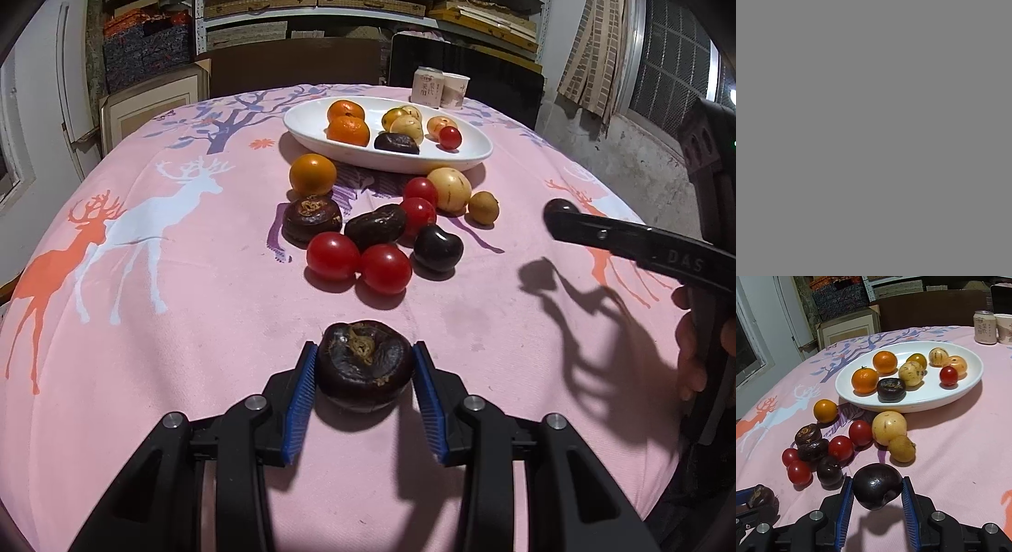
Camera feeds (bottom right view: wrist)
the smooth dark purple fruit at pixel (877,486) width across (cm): 3.3
